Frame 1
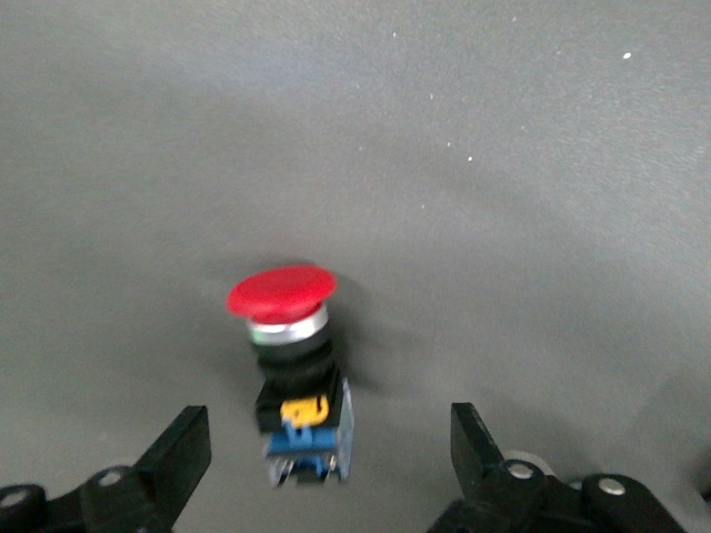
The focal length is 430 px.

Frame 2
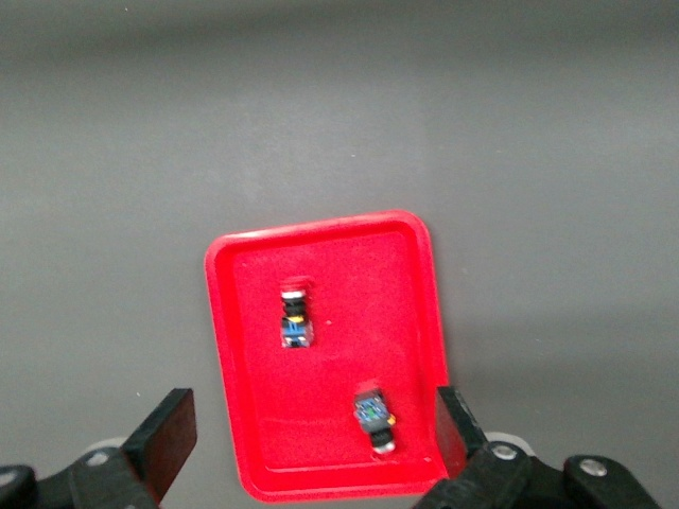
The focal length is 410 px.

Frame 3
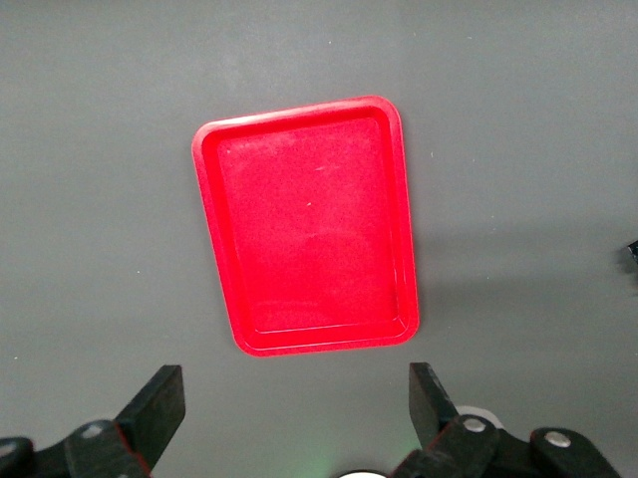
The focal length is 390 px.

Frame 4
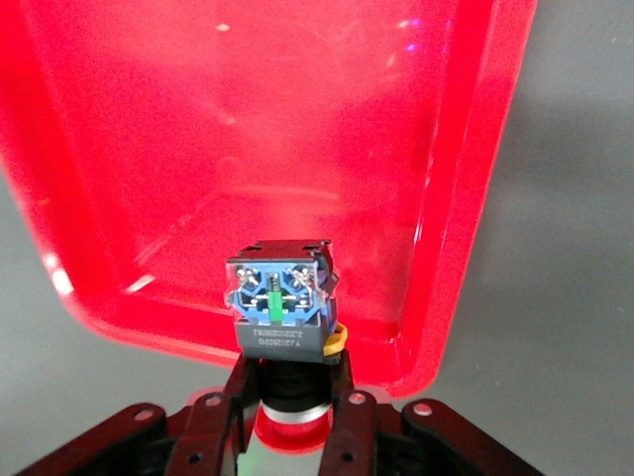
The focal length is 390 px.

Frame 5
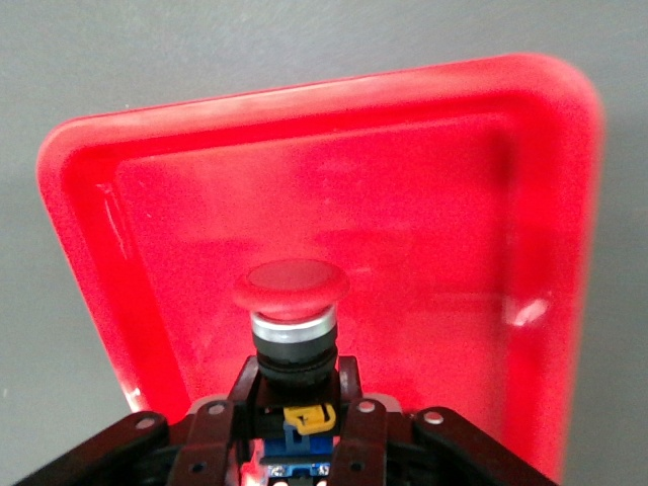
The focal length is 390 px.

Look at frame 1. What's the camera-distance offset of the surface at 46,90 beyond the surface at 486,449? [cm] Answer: 3.7
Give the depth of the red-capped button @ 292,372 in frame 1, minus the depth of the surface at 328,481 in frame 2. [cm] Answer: -35.3
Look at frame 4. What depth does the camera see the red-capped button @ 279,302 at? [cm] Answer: 13.8
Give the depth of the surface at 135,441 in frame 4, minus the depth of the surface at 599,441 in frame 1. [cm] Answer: -8.6
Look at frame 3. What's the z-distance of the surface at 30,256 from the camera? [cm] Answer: 58.1
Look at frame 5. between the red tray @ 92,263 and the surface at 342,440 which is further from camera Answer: red tray @ 92,263
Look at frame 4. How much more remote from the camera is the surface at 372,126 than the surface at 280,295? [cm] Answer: 5.4
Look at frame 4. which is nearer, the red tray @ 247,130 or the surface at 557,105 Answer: surface at 557,105
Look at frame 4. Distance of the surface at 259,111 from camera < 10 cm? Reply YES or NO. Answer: NO
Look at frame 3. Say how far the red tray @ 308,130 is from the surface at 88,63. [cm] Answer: 30.2
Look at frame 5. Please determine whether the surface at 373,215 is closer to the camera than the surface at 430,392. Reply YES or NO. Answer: YES
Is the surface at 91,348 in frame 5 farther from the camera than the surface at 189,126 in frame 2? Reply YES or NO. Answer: NO
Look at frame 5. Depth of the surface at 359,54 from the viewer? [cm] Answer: 18.6
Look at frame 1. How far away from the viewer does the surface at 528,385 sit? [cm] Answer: 18.1
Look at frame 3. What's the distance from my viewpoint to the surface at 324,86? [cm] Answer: 48.6
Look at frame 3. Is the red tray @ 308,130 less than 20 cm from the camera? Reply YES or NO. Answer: NO
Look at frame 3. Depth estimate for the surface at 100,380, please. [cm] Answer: 63.1
